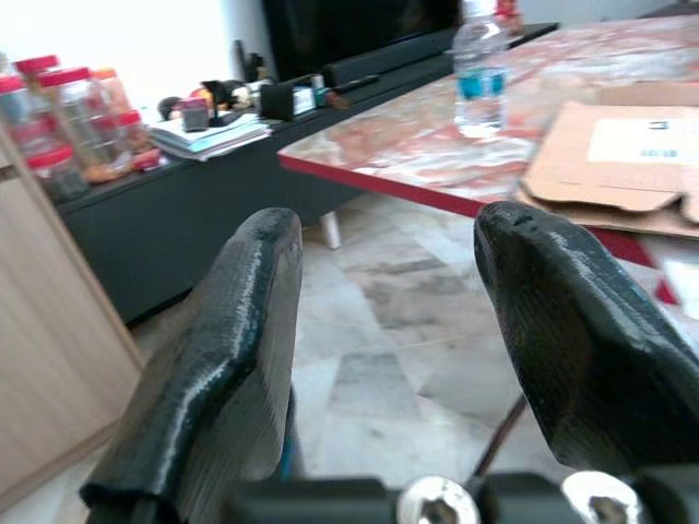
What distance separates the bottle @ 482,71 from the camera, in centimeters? 44.6
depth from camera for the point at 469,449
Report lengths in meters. 0.914
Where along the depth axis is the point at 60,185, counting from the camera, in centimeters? 97.1
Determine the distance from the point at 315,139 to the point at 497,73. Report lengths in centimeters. 24.2
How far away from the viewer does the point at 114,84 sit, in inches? 43.4
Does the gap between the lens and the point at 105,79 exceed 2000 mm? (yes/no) no
